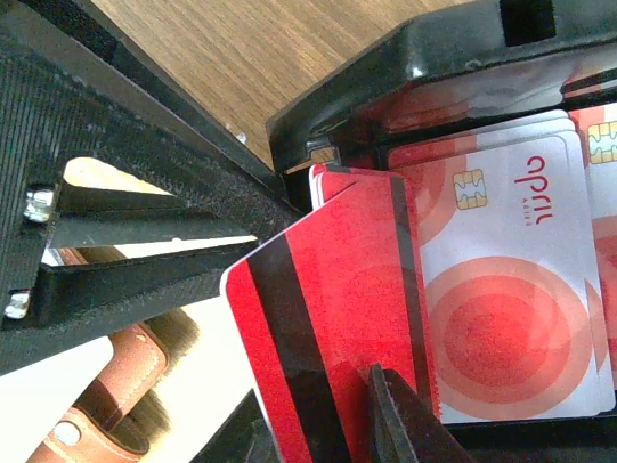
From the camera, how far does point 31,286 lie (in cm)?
8.2

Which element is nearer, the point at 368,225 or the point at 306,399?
the point at 306,399

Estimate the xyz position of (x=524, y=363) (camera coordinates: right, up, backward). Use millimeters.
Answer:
(69, -42, -137)

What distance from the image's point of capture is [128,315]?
98 millimetres

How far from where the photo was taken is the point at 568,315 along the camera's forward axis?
0.435 ft

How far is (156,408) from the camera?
179 mm

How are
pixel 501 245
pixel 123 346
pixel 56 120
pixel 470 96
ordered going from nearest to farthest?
pixel 56 120 < pixel 470 96 < pixel 501 245 < pixel 123 346

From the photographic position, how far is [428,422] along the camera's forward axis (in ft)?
0.219

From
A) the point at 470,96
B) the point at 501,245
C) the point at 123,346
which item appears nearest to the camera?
the point at 470,96

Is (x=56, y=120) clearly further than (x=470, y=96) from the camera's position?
No

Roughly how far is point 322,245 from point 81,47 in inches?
2.07

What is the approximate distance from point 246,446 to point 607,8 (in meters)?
0.080

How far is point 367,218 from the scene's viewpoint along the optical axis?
0.106 meters

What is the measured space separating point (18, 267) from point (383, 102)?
0.231 feet

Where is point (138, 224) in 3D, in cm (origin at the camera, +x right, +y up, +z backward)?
(-4.7, 0.2, -12.7)

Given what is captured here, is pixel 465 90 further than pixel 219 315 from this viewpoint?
No

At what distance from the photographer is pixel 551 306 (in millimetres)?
133

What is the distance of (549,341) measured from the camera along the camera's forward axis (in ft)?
0.443

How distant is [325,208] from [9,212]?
2.08 inches

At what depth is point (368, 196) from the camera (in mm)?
108

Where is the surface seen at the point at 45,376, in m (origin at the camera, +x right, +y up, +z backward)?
(-0.096, -0.053, -0.165)

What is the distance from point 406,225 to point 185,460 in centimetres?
13.2

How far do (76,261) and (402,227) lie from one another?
0.113m
